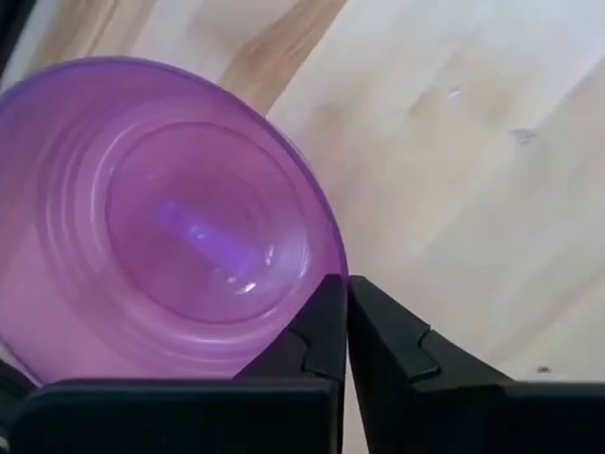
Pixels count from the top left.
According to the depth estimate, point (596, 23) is 15.3 cm from the camera.
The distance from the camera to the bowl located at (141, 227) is 14.1 cm.
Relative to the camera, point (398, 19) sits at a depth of 16.0 cm.
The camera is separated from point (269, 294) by 14.3 cm.
